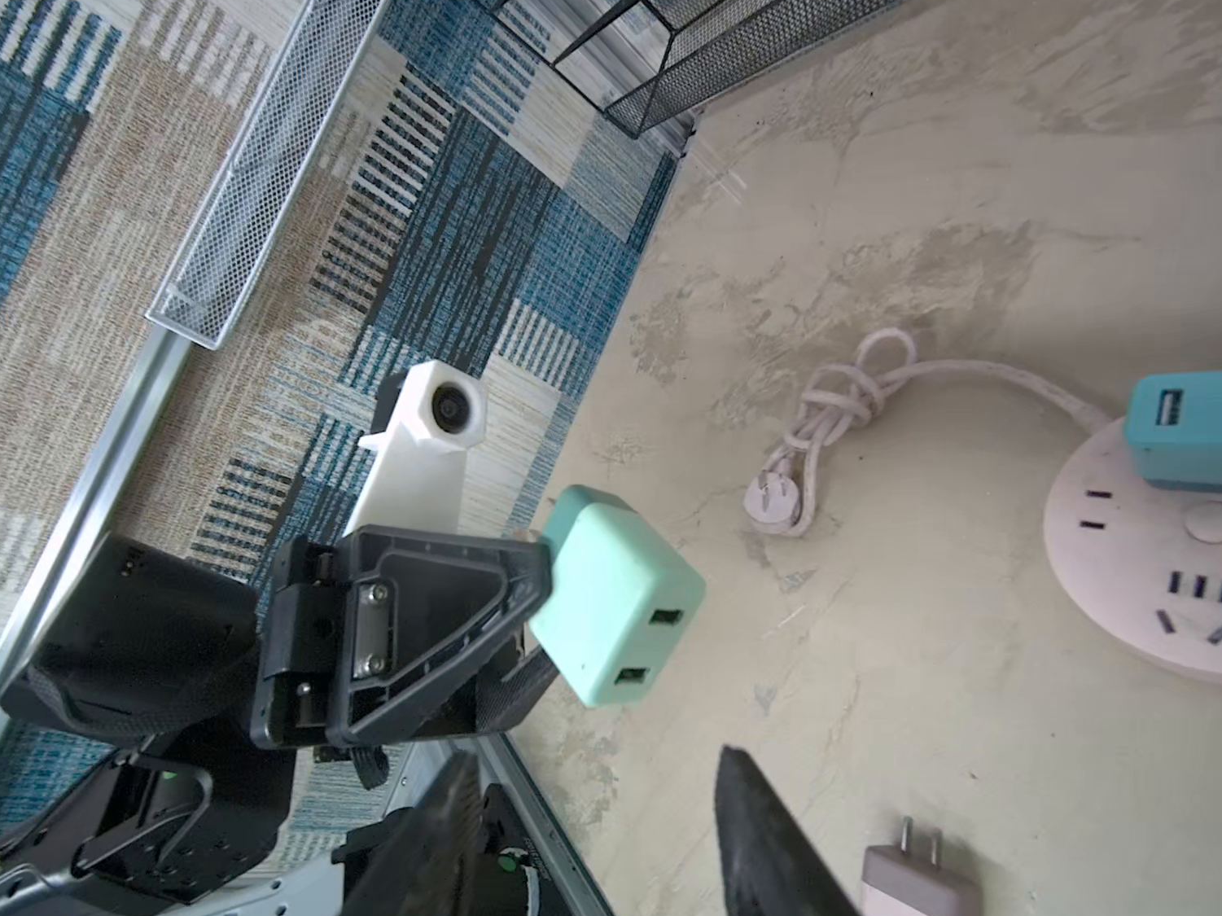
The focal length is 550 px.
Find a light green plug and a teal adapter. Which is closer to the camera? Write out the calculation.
Light green plug: pixel (620, 607), depth ≈ 13.5 cm
Teal adapter: pixel (1218, 431), depth ≈ 17.4 cm
Compare the depths: 13.5 < 17.4
Closer to the camera: light green plug
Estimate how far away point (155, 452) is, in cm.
53.2
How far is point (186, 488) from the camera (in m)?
0.55
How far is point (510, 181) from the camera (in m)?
0.66
